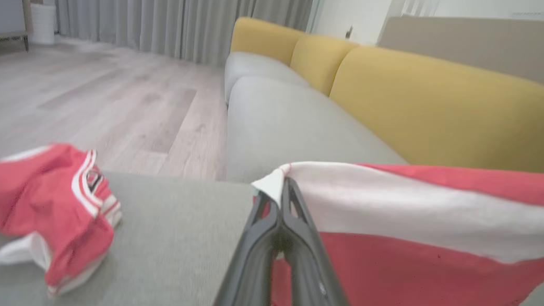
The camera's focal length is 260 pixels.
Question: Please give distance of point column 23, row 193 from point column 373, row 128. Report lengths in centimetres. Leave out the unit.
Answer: 113.8

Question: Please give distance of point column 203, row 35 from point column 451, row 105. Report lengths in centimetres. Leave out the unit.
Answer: 327.7

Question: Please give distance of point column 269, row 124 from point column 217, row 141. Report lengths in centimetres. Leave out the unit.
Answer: 68.7

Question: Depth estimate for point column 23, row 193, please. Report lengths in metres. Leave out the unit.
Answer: 0.257

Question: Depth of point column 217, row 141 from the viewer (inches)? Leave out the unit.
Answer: 56.5

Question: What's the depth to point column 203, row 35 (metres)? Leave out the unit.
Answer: 3.370

